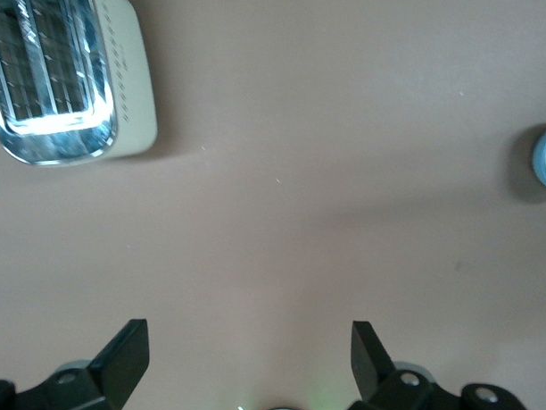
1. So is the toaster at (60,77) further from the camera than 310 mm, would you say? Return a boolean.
True
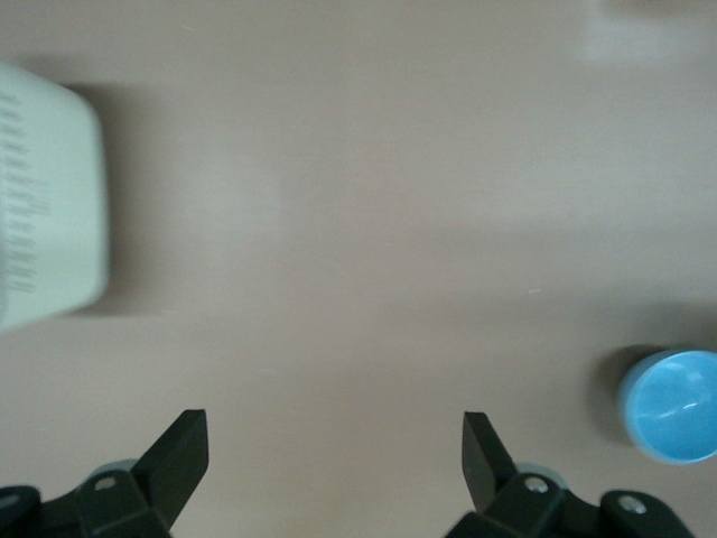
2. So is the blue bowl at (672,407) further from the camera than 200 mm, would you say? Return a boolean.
True
